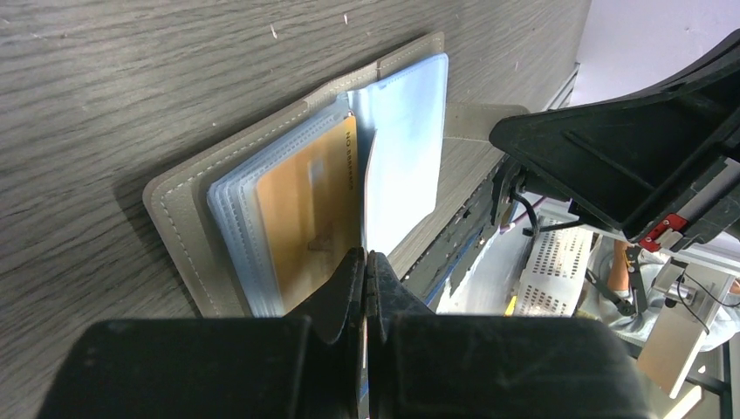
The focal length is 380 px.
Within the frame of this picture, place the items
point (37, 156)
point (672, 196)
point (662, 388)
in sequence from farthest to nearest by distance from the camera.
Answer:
point (662, 388)
point (672, 196)
point (37, 156)

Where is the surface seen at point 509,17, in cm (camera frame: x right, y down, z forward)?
(10.4, -14.5, 28.0)

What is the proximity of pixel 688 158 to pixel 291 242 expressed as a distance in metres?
0.173

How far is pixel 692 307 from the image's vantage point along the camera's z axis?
882 millimetres

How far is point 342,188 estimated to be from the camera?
14.3cm

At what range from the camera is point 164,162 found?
0.097 meters

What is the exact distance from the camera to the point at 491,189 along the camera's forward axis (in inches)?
15.97

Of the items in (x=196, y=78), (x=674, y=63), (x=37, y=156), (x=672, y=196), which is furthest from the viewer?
(x=674, y=63)

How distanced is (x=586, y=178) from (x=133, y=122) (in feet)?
0.643

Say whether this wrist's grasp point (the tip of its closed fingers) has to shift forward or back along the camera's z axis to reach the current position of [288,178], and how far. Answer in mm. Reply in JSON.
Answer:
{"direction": "back", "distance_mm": 32}

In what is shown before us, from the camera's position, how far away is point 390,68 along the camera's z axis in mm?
167

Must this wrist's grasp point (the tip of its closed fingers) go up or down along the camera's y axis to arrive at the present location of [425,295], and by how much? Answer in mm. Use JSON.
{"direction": "down", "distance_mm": 55}

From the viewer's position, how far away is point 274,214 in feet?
0.377

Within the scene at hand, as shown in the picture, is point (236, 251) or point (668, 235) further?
point (668, 235)

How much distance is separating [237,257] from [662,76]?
0.730m

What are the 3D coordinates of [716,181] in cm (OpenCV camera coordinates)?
(14.5, -1.2, 15.5)

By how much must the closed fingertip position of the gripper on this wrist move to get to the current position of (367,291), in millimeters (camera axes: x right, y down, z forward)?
(3, 3, -49)

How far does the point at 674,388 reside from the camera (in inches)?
34.98

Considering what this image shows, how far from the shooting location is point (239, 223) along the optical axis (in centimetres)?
10.7

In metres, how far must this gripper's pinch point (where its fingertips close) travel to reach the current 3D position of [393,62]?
0.087

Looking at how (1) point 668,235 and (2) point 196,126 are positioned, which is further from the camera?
(1) point 668,235

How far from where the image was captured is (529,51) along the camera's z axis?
0.356m

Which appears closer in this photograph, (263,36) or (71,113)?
(71,113)

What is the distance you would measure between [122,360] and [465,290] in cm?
43.7

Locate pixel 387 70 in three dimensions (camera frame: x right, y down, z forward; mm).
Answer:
(8, -62, 165)

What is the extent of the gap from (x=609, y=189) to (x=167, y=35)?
0.649 ft
